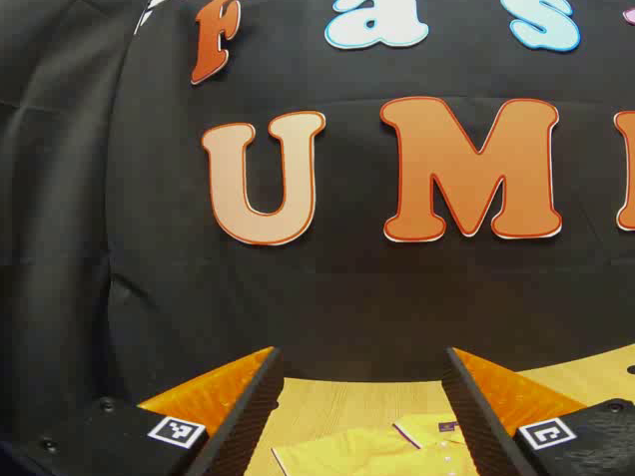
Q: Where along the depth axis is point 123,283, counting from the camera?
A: 71.9 cm
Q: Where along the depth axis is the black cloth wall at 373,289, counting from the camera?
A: 64.3 cm
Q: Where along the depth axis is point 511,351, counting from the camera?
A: 59.3 cm
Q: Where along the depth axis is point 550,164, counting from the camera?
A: 49.4 cm
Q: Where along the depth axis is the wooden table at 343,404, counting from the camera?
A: 60.0 cm
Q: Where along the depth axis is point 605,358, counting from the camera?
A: 48.2 cm
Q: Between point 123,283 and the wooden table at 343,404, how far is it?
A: 62.7 cm
